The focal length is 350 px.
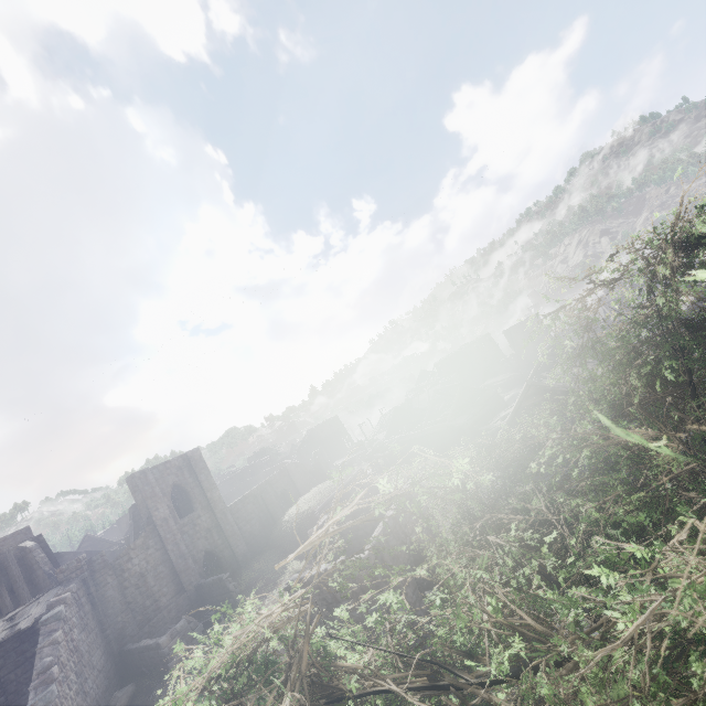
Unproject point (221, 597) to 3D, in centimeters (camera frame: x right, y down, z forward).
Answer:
(-934, 1730, 2500)

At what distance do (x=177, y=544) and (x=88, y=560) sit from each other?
222 inches

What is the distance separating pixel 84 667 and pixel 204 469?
14.9 meters

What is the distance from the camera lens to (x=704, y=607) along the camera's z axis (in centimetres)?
85

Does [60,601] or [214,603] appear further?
[214,603]

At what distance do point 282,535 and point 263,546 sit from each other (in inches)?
148

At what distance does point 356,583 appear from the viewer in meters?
12.4

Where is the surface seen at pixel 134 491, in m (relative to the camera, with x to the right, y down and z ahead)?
(-16.88, 10.67, 27.22)

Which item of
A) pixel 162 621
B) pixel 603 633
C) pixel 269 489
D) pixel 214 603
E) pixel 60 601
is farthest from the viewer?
pixel 269 489

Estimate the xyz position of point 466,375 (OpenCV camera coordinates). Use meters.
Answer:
(22.06, 4.41, 68.88)

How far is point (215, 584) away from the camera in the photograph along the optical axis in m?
25.1

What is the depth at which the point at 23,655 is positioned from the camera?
65.3 ft

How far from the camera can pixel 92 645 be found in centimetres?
1938

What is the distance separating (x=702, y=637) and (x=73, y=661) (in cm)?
2583

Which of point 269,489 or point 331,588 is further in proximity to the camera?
point 269,489

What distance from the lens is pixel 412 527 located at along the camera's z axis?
50.3 feet

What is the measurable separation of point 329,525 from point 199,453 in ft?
113

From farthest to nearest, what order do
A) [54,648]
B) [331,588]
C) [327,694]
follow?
[54,648] → [331,588] → [327,694]

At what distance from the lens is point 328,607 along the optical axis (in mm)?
13078

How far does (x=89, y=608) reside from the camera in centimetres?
2098

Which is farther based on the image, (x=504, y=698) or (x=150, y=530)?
(x=150, y=530)

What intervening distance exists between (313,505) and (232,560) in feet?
27.1

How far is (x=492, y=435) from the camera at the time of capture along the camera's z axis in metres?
31.6
